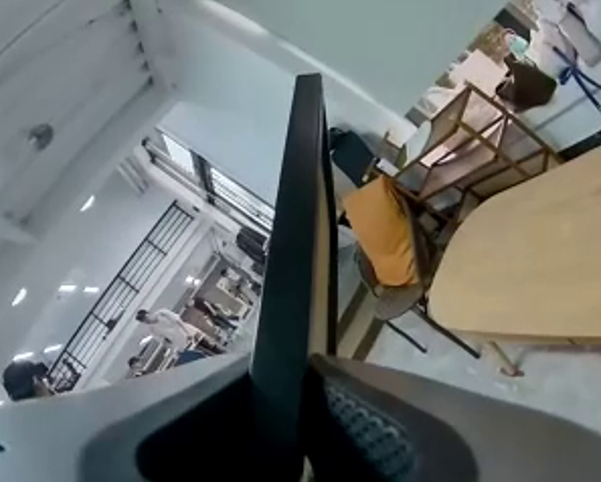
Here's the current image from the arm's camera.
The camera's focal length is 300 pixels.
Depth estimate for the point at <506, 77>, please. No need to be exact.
around 1.1 meters
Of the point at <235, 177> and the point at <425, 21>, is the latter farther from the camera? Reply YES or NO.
NO
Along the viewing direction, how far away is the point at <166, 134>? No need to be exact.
around 3.8 meters
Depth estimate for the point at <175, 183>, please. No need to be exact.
around 4.0 meters
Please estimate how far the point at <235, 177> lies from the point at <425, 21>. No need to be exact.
around 3.0 meters
